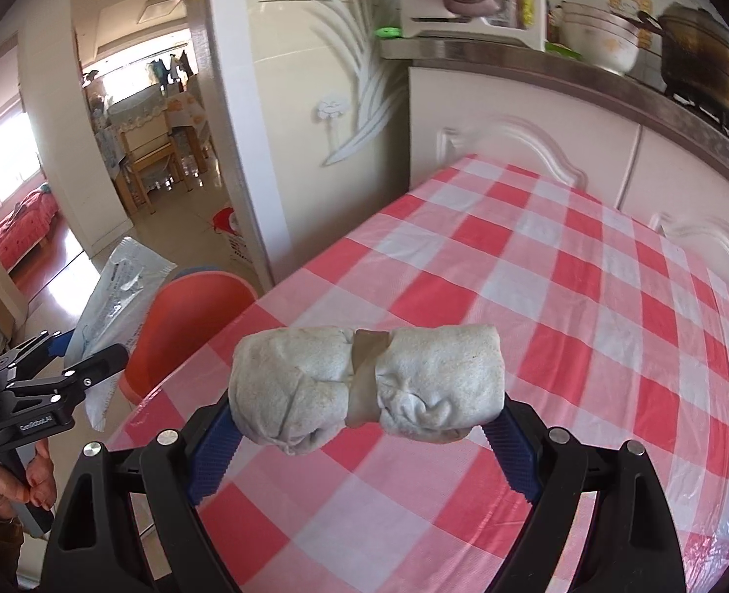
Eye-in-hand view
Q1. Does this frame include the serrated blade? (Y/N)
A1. N.

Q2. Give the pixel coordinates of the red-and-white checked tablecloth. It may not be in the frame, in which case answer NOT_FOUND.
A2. (x=540, y=292)

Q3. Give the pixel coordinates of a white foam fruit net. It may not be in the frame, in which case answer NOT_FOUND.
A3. NOT_FOUND

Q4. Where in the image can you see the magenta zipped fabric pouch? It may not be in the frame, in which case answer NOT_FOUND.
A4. NOT_FOUND

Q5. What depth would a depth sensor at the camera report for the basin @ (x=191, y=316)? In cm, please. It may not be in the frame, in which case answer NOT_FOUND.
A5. The depth is 42 centimeters.

